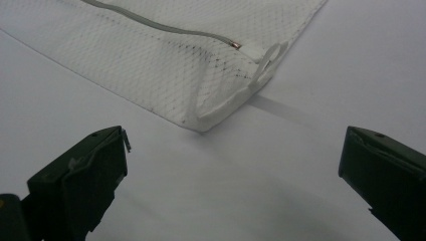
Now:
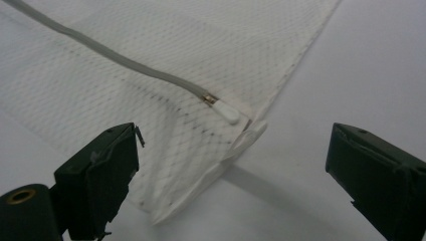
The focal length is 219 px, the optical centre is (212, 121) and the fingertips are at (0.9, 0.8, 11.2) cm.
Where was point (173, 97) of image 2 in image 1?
[205, 45]
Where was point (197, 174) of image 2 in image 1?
[230, 93]
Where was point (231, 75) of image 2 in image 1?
[252, 30]
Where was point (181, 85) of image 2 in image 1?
[211, 36]
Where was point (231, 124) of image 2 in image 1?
[255, 62]
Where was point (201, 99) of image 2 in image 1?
[229, 44]
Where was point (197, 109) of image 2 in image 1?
[226, 52]
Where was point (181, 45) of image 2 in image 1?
[207, 12]
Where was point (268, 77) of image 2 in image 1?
[284, 31]
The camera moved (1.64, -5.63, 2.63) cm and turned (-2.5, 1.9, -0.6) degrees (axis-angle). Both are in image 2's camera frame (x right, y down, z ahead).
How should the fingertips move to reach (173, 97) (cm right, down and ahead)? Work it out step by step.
In image 1: (205, 45)
Lens distortion: small
With the camera's turn undone = (205, 45) rotated by (2.5, -1.9, 0.6) degrees = (198, 34)
Parallax in y = 34 − 97 = -63 px
Pixels from centre = 34 − 121 = -87 px
Depth = (focal length × move down − pixels from centre × move ahead) / parallax = (219 × (-5.63) − (-87) × 2.63) / (-63) = (-1232.97 − (-228.81)) / (-63) = -1004.16 / (-63) = 15.9 cm
Right of the camera = (x − centre x) × depth / focal length = (173 − 212) × 15.9 / 219 = -2.8 cm
Down from the camera = (y − centre y) × depth / focal length = (97 − 121) × 15.9 / 219 = -1.7 cm
Offset = (right, down, depth) − fingertips = (-2.8, -1.7, 15.9) − (0.9, 0.8, 11.2) = (-3.7, -2.5, 4.7) cm
Between the fingers? no
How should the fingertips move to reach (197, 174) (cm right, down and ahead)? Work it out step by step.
In image 1: (230, 93)
Lens distortion: small
With the camera's turn undone = (230, 93) rotated by (2.5, -1.9, 0.6) degrees = (223, 83)
Parallax in y = 83 − 174 = -91 px
Pixels from centre = 83 − 121 = -38 px
Depth = (focal length × move down − pixels from centre × move ahead) / parallax = (219 × (-5.63) − (-38) × 2.63) / (-91) = (-1232.97 − (-99.94)) / (-91) = -1133.03 / (-91) = 12.5 cm
Right of the camera = (x − centre x) × depth / focal length = (197 − 212) × 12.5 / 219 = -0.9 cm
Down from the camera = (y − centre y) × depth / focal length = (174 − 121) × 12.5 / 219 = 3.0 cm
Offset = (right, down, depth) − fingertips = (-0.9, 3.0, 12.5) − (0.9, 0.8, 11.2) = (-1.8, 2.2, 1.3) cm
Between the fingers? no
